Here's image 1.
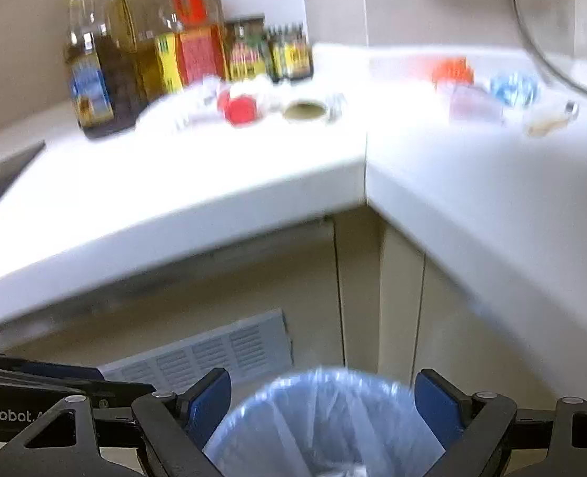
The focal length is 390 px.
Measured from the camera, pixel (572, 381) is 134 mm away.
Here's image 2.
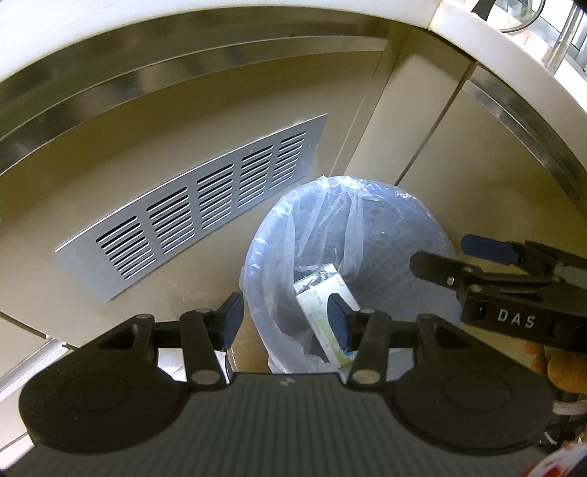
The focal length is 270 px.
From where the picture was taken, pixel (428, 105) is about 243 mm away.
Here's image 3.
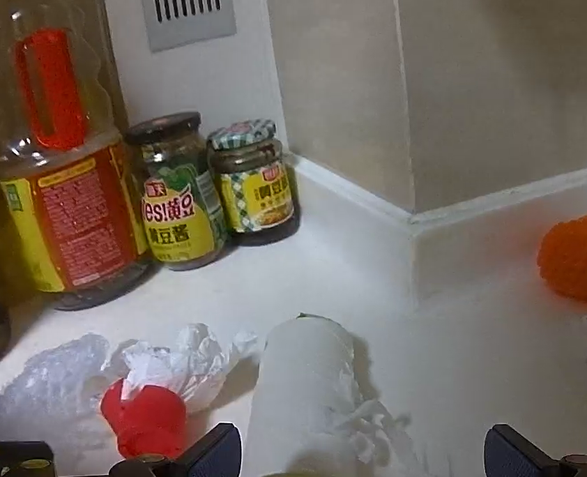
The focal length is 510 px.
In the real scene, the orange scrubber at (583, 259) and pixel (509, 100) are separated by 113 mm, point to point.
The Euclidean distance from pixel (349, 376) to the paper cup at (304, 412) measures 37 mm.
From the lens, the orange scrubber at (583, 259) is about 284 mm away.
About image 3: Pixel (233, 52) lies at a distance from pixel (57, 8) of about 173 mm.
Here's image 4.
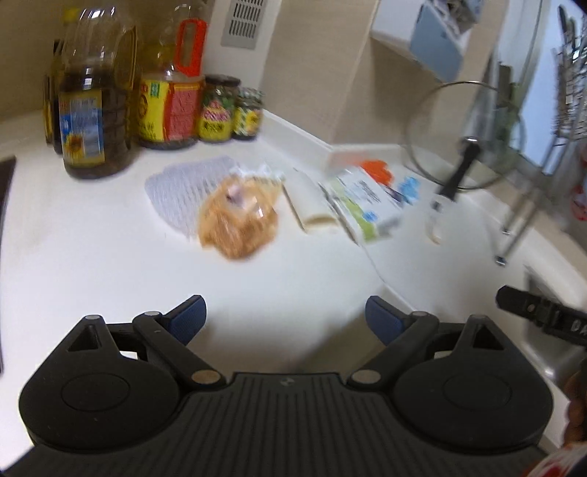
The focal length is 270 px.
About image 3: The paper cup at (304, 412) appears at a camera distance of 216 mm.
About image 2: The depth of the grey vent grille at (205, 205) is 211 mm.
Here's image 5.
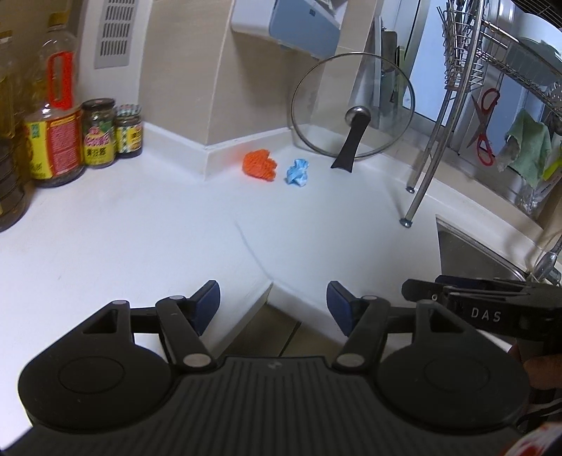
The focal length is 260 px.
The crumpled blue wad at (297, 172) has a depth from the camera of 499 mm.
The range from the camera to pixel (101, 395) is 40 mm.
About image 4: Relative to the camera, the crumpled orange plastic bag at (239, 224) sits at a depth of 246 mm.
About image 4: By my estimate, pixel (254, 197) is 267 mm from the camera.
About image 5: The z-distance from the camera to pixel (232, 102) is 423 mm.
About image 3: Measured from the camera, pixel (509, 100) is 311 mm away.
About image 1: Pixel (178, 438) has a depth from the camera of 69 mm.
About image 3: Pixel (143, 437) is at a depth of 229 mm.
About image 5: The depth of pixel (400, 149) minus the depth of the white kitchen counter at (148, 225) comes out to 370 mm.
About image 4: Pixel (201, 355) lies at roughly 183 mm from the camera.
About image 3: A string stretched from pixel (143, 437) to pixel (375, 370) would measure 130 mm.
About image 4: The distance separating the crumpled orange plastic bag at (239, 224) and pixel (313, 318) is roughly 109 mm.
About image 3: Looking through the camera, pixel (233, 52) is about 465 mm away.
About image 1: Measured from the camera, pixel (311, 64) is 623 mm away.
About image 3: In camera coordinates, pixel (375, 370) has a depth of 277 mm.
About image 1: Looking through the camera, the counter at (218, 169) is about 309 mm away.
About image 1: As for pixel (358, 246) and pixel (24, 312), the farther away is pixel (358, 246).
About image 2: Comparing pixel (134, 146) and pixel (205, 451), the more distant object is pixel (134, 146).
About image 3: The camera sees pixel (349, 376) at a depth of 244 mm.
